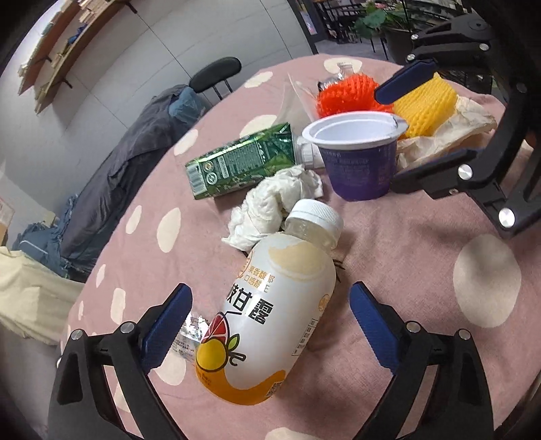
estimated depth of the spot at pixel (340, 307)	13.7 centimeters
range the spot at pixel (385, 151) to the spot at pixel (356, 327)	13.2 centimeters
the spot at pixel (347, 83) depth (from camera)	17.6 centimeters
camera proximity the spot at pixel (157, 259) vs the spot at pixel (334, 288)	The spot at pixel (334, 288)
the spot at pixel (356, 327) z distance from camera	12.6 centimeters
